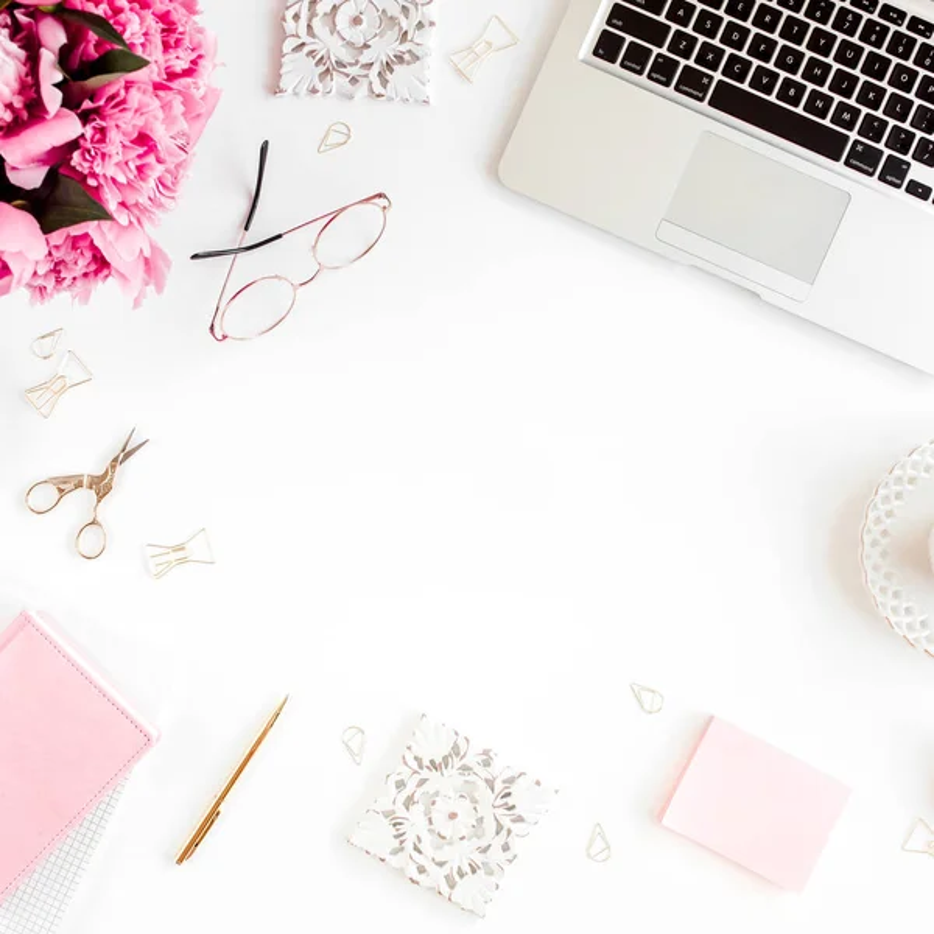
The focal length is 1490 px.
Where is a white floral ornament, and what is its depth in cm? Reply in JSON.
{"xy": [452, 816], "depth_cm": 97.0}
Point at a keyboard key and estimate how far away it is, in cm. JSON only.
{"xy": [779, 120], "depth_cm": 92.6}
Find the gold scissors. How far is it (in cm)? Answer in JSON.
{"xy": [83, 481], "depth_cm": 97.3}
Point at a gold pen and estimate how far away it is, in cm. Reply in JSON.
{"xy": [228, 790], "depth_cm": 96.9}
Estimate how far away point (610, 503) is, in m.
0.97
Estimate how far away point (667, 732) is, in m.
0.98
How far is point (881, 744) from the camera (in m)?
0.97
